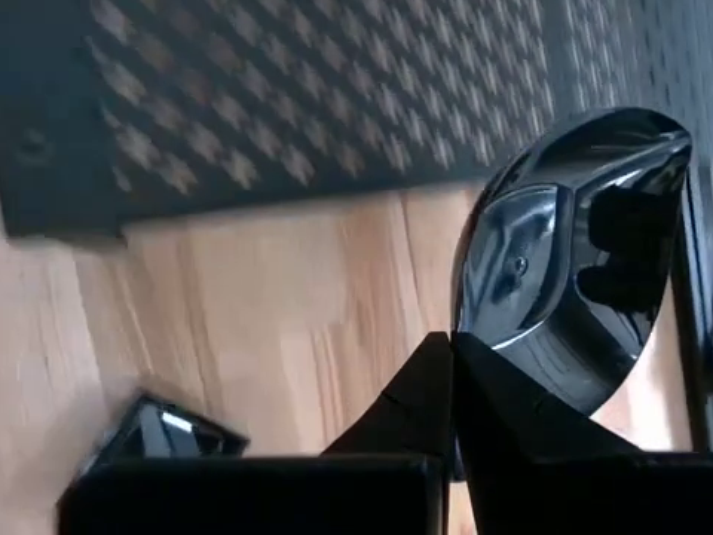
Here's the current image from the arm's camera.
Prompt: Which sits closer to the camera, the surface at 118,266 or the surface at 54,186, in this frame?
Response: I'd say the surface at 54,186.

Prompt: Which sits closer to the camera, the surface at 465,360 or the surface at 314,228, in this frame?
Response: I'd say the surface at 465,360.

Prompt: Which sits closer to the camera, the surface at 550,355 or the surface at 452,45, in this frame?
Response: I'd say the surface at 550,355.

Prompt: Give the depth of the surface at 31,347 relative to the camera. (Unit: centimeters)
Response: Looks like 24.1 centimetres.

